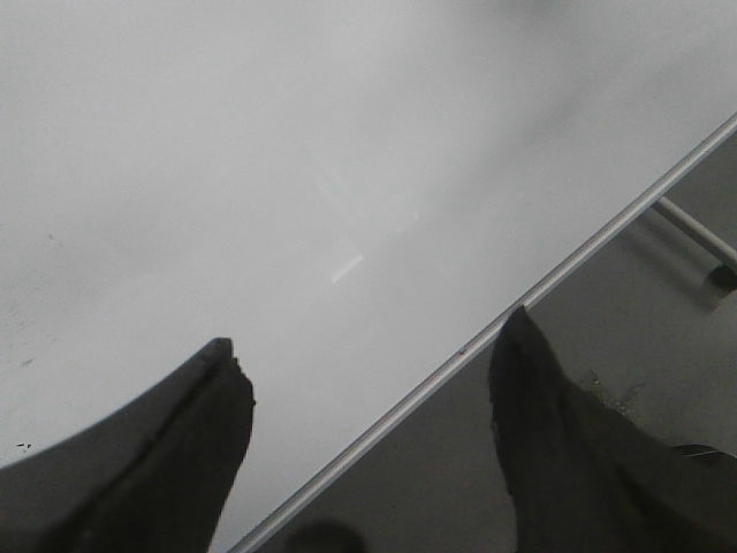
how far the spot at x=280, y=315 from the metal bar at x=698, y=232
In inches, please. I'd say 44.2 inches.
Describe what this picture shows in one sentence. Two dark, blurry gripper fingers reach in from the bottom over a smooth white surface with a metal edge running diagonally, with a grey floor beyond it.
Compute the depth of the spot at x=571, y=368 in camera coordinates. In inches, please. Depth: 45.3 inches.
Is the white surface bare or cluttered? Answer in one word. Bare
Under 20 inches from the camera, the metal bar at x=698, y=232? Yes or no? No
